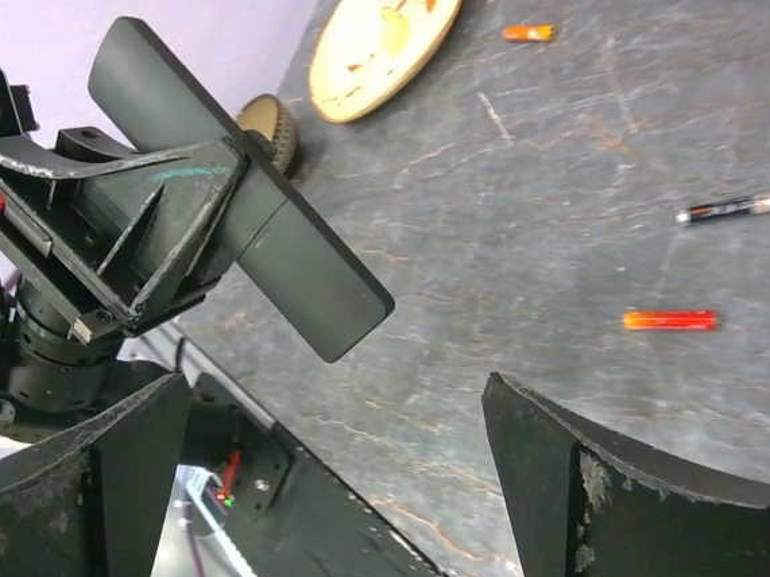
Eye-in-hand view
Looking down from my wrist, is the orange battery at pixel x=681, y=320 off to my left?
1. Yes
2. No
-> 2.
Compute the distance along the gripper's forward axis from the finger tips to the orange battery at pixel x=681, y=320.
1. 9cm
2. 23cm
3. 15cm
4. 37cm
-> 1.
